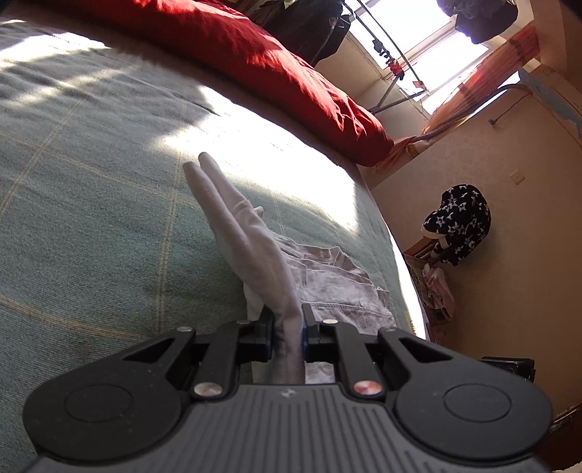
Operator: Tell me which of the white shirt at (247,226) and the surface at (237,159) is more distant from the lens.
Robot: the surface at (237,159)
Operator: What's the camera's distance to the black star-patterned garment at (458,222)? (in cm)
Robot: 119 cm
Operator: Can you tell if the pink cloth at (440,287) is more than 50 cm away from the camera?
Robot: yes
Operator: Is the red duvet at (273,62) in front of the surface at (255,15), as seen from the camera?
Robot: yes
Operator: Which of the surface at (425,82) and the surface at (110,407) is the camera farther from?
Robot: the surface at (425,82)
